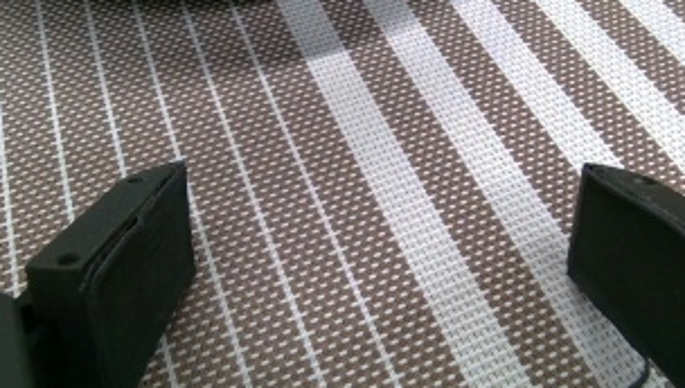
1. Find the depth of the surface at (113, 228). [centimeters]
From the look of it, the surface at (113, 228) is 6.7 centimeters from the camera.
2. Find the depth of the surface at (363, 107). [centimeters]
From the look of it, the surface at (363, 107) is 12.0 centimeters from the camera.
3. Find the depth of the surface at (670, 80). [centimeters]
From the look of it, the surface at (670, 80) is 12.4 centimeters from the camera.
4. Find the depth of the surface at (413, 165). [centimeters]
From the look of it, the surface at (413, 165) is 11.3 centimeters from the camera.
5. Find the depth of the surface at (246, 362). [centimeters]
From the look of it, the surface at (246, 362) is 9.4 centimeters from the camera.
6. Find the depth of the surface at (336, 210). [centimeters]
From the look of it, the surface at (336, 210) is 10.8 centimeters from the camera.
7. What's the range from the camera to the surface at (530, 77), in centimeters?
The camera sees the surface at (530, 77) at a depth of 12.4 centimeters.
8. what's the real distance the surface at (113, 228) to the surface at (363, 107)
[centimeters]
The estimated distance from the surface at (363, 107) to the surface at (113, 228) is 6.9 centimeters.
